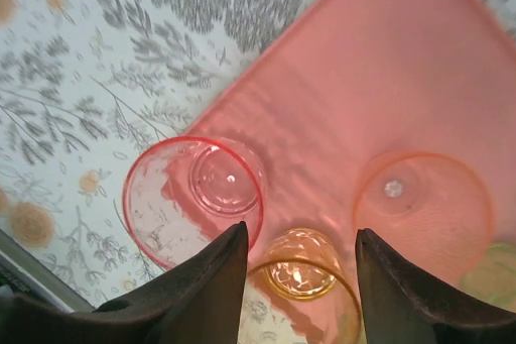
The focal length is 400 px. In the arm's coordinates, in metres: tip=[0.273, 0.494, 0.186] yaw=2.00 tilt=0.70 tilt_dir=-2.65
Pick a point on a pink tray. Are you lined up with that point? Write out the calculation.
Pink tray: pixel (399, 62)
Where the gripper would land if lowered straight down: (316, 172)
Gap right in the picture: about 0.060 m
Gap up in the picture: about 0.084 m
Picture right, in the arm's axes = (cos(yaw), sin(yaw)) = (cos(2.00), sin(2.00)) = (-0.416, 0.909)
Picture up, in the arm's axes = (-sin(yaw), cos(yaw)) = (-0.909, -0.416)
Move = gap right * picture right + gap up * picture up = 0.060 * (-0.416, 0.909) + 0.084 * (-0.909, -0.416) = (-0.101, 0.020) m
New position = tip + move = (0.273, 0.494) + (-0.101, 0.020) = (0.172, 0.514) m
Length of the move = sqrt((-0.101)^2 + 0.020^2) = 0.103 m
Lined up (within 0.02 m)? 0.103 >= 0.02, so no
